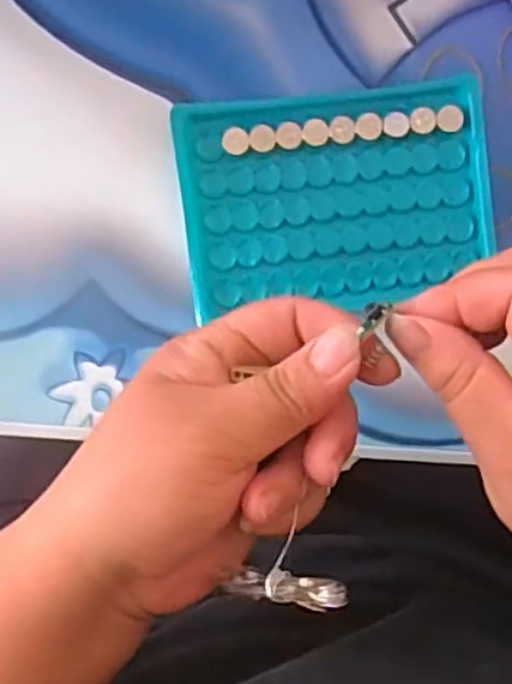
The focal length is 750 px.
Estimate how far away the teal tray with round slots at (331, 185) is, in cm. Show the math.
Endpoints: (184, 224), (491, 191)
True size ≈ 13.3 cm
Size in pixels = √((491 − 184)² + (224 − 191)²) = 309 px
Depth = focal length × true size / size in pixels = 750 × 13.3 / 309 = 32.3 cm
